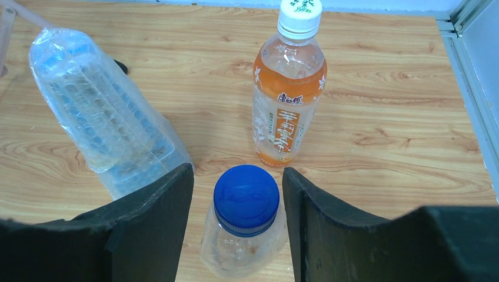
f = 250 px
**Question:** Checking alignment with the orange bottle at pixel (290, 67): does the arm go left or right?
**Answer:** Right

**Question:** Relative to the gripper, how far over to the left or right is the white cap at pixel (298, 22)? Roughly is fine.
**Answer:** Right by 4 centimetres

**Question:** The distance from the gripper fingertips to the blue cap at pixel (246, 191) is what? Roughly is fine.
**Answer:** 4 centimetres

